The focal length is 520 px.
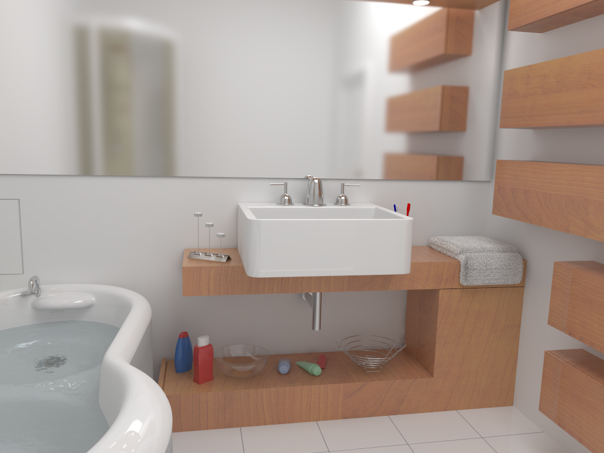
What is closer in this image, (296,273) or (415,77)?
(296,273)

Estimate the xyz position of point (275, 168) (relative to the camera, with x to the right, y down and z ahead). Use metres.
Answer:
(-0.13, -0.27, 2.44)

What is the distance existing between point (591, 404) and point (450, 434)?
0.64 m

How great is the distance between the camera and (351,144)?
98.0 inches

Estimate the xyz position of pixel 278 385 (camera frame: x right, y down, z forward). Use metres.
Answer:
(-0.10, 0.69, 2.26)

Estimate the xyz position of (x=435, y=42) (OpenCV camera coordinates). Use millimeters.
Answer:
(633, -877, 2490)

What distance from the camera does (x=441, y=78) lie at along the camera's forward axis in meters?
2.53

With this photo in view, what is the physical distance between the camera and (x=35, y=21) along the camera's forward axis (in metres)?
2.15

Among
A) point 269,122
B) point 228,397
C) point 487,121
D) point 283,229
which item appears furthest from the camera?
point 487,121

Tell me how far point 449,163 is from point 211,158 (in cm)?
117

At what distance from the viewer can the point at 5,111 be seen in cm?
218

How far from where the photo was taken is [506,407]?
8.08ft

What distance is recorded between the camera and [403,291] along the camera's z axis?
2673 mm

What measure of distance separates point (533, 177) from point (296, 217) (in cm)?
99

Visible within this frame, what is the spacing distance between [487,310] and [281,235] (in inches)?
42.4

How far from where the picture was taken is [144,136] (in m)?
2.30

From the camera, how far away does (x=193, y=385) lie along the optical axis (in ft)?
7.34

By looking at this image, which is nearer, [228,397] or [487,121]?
[228,397]

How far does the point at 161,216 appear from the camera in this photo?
238 centimetres

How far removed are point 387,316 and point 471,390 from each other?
0.52 metres

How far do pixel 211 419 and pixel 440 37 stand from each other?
2.03 metres

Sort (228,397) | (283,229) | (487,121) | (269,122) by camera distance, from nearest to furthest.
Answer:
(283,229) < (228,397) < (269,122) < (487,121)

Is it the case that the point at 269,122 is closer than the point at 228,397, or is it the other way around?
the point at 228,397
